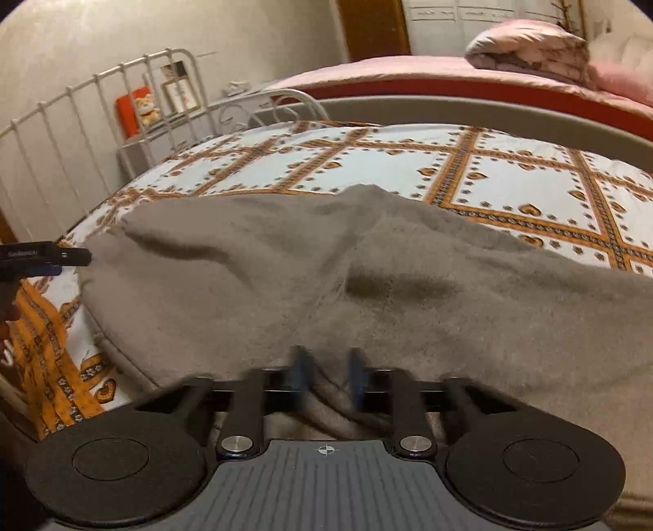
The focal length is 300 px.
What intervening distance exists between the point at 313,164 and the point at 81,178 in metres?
2.058

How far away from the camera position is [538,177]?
0.854 ft

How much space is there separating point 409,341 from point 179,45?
9.180 ft

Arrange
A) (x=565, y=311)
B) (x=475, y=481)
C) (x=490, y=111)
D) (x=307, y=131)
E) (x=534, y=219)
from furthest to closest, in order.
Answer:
(x=490, y=111) > (x=307, y=131) > (x=534, y=219) > (x=565, y=311) > (x=475, y=481)

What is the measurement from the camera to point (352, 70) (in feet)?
3.723

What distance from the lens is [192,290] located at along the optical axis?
19.9 cm

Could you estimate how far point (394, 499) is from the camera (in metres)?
0.040

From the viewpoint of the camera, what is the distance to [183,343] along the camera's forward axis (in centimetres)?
15.7

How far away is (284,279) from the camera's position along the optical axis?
189mm

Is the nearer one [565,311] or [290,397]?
[290,397]

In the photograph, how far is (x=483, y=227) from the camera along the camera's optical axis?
0.201 meters

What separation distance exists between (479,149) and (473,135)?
0.221 ft

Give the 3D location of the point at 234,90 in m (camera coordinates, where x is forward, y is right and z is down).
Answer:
(2.202, -0.771, -1.492)

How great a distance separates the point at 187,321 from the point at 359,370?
4.76 inches

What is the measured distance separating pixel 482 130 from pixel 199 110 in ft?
6.675

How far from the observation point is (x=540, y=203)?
22.2 centimetres

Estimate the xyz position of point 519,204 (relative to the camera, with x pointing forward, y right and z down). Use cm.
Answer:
(22.6, 16.9, -5.6)

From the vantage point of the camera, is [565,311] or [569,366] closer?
[569,366]

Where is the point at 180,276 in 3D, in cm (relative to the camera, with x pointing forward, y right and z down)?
(21.8, -11.3, 0.7)

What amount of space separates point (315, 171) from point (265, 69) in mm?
3050

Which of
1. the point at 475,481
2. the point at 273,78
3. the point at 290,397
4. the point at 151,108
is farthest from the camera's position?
the point at 273,78

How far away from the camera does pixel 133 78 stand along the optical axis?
161.3cm

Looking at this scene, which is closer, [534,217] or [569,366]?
[569,366]
